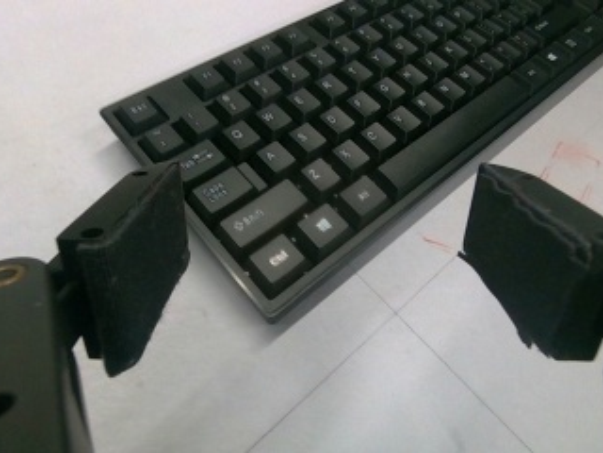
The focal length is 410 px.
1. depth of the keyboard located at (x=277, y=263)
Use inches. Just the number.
6.1
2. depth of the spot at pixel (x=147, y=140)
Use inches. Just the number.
7.0
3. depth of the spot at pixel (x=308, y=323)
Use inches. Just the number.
6.4
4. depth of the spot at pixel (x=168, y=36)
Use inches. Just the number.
9.8
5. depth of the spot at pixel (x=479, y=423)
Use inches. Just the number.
5.9
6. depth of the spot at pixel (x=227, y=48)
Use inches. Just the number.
9.8
